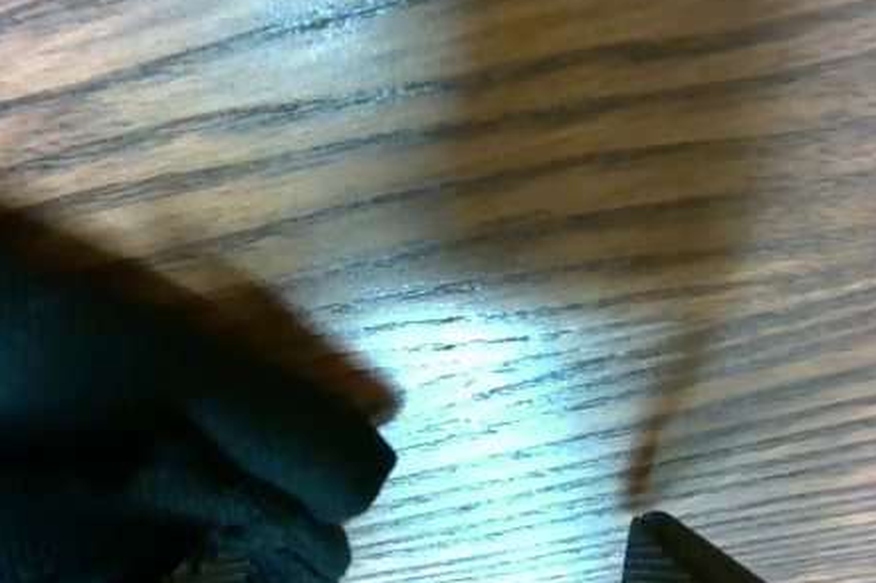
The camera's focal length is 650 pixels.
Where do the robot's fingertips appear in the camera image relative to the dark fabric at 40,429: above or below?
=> Below.
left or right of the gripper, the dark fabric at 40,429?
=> Left.
